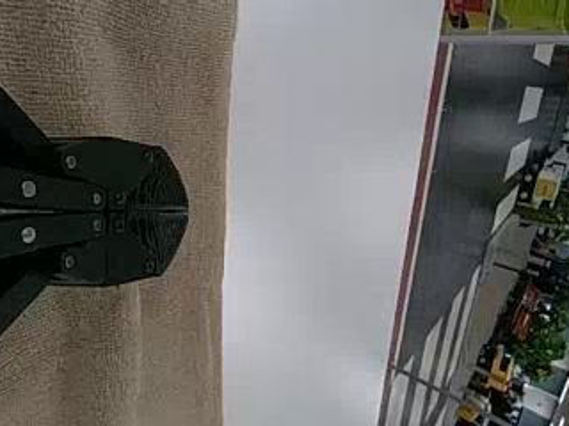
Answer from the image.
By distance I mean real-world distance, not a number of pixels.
The direct distance between the point at (461, 165) and the point at (452, 334) works out to 309 cm.
The 3D distance between the point at (368, 61) and the point at (537, 304) comes to 1224 cm.
The distance between the camera and the point at (514, 137) comes out to 567 cm.
The distance between the lens and the point at (552, 39) is 105 cm.
The photo places the point at (404, 94) at a depth of 46 cm.
In this image, the depth of the point at (461, 165) is roughly 376 cm.
The estimated depth of the point at (452, 334) from the camera is 565 cm.
